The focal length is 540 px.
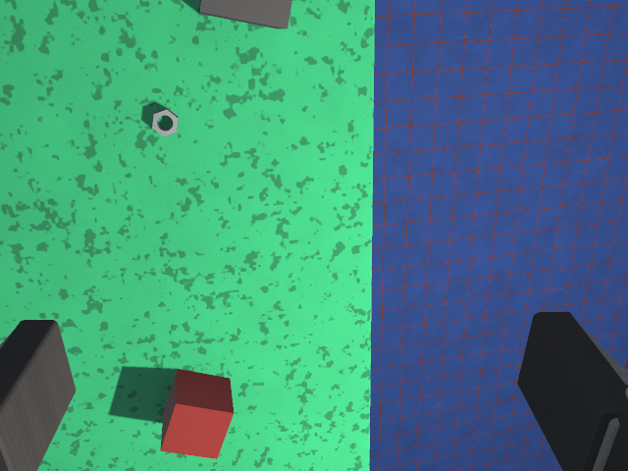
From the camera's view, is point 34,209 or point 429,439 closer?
point 34,209

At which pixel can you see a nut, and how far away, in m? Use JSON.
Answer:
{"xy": [159, 128], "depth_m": 0.364}

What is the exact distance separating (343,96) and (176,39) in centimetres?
12.2

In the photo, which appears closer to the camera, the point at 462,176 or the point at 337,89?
the point at 337,89

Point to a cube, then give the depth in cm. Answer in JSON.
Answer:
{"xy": [196, 414], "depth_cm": 40.8}

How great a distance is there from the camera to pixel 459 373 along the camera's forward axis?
1.336 metres

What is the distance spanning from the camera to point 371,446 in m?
1.363

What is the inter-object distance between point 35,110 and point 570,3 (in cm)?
104.8

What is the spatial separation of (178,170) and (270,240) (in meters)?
0.088

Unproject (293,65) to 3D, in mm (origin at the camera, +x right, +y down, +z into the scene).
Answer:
(-14, -118, 376)

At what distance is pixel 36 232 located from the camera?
0.379 meters

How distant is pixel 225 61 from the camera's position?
36.5 centimetres

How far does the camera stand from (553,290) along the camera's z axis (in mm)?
1305

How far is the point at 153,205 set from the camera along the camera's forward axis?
390 mm

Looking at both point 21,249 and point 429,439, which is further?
point 429,439

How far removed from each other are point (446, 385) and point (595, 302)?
41.4 cm

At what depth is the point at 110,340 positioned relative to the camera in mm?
421

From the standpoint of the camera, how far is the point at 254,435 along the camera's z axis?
48.3cm

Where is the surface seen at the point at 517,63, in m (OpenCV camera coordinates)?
(0.402, -0.341, 1.082)
